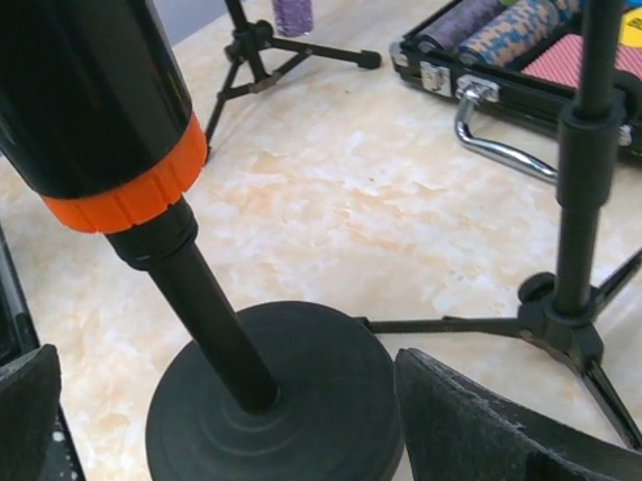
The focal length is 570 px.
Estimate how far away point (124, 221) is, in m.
0.098
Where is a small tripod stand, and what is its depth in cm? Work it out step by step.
Location: (255, 38)
Opposite edges: (227, 55), (381, 58)
Apparent size = sqrt((381 - 227)^2 + (58 - 55)^2) = 154 px
True size ≈ 14.4 cm
Depth = focal length * true size / apparent size = 570 * 14.4 / 154 = 53.3 cm
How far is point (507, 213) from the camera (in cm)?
37.1
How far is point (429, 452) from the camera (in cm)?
12.4
